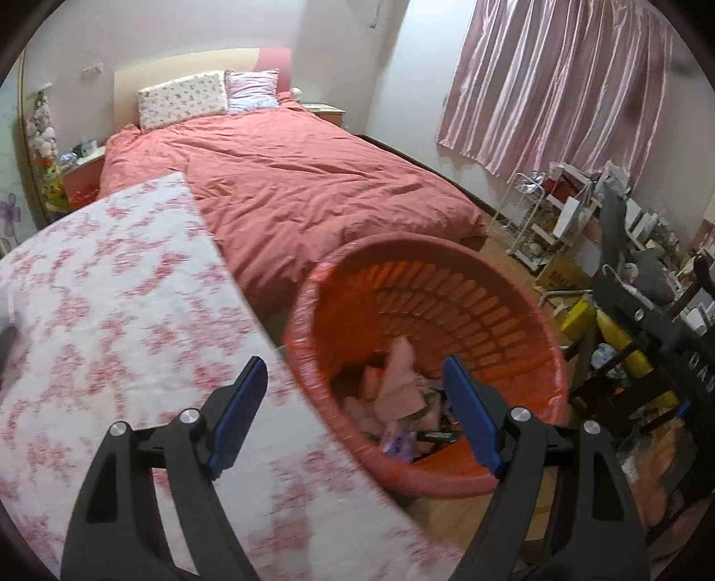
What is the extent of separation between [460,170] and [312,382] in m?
2.54

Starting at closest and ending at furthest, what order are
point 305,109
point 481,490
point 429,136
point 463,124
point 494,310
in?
point 481,490 < point 494,310 < point 305,109 < point 463,124 < point 429,136

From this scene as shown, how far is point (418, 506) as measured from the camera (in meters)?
0.64

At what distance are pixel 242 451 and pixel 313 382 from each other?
6.5cm

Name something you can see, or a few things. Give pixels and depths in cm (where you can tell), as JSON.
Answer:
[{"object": "red slatted plastic basket", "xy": [514, 312], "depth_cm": 28.8}, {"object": "small purple packet", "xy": [400, 443], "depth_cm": 32.3}, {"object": "black exercise machine", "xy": [650, 326]}, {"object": "salmon duvet", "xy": [291, 178], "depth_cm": 89.9}, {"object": "pink floral cloth", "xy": [112, 312]}]

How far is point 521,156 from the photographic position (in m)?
1.63

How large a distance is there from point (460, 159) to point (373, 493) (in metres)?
2.59

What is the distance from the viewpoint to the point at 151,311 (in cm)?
16.9

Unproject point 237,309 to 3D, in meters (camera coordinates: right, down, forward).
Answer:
(-0.087, 0.012, 0.189)

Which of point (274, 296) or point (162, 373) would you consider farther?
point (274, 296)

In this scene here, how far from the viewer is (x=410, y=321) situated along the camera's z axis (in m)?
0.38

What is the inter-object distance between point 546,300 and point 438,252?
63.19 inches

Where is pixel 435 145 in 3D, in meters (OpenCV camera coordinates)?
(0.751, -1.394, 2.278)

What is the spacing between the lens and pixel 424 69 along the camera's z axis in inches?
76.20

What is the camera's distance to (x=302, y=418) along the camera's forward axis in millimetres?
146

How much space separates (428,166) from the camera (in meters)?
2.44

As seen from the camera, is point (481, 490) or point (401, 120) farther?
point (401, 120)

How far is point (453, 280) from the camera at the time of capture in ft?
1.08
